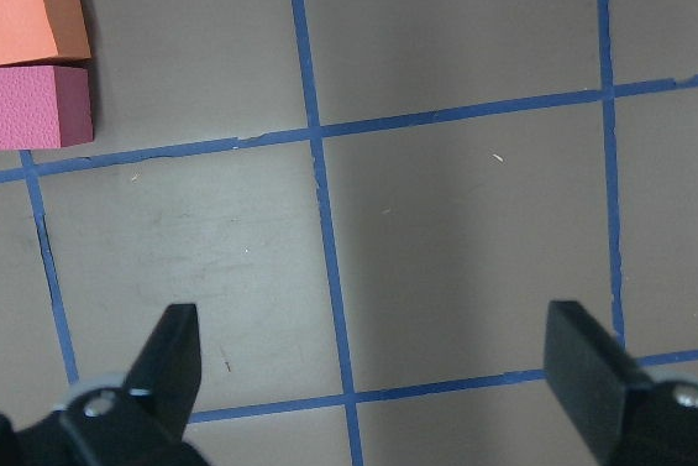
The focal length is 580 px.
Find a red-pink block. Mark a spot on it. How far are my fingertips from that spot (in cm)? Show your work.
Where the fingertips would meet: at (371, 314), depth ≈ 15.9 cm
Red-pink block: at (27, 106), depth ≈ 41.4 cm
Forward = object depth - fingertip depth = 41.4 - 15.9 = 25.5 cm
Right of the fingertips ≈ -22.8 cm
Down from the fingertips ≈ -8.7 cm
Straight-line distance = √(forward² + right² + down²) = √(25.5² + (-22.8)² + (-8.7)²) = 35.3 cm
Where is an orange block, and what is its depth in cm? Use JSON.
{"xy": [21, 15], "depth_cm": 40.4}
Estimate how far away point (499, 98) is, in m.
0.469
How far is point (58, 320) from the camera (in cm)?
50.1
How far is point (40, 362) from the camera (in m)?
0.508
